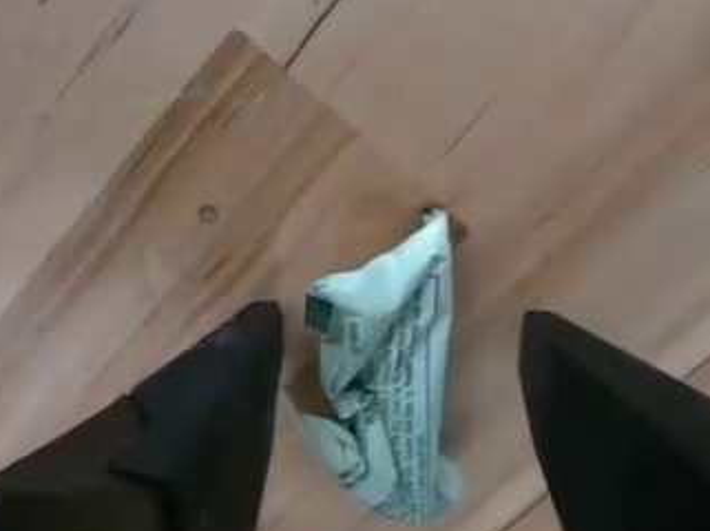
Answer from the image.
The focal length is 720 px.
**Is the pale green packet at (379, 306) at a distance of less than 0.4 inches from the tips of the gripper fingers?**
no

